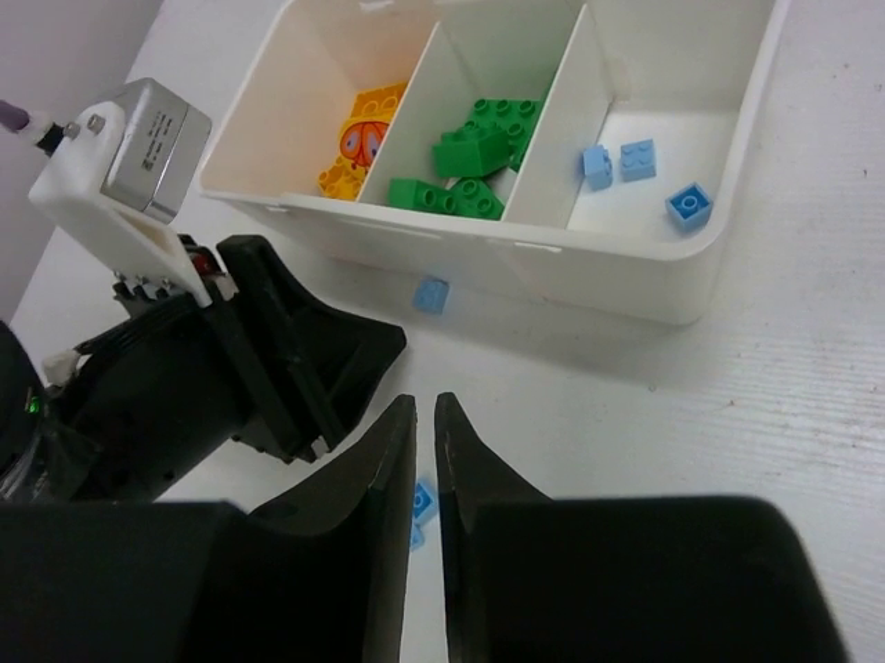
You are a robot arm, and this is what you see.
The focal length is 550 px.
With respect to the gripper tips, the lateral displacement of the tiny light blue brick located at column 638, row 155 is 0.103 meters to the right.
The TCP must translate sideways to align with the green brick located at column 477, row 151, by 0.024 meters to the right.
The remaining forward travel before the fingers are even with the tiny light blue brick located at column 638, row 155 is 0.163 meters.
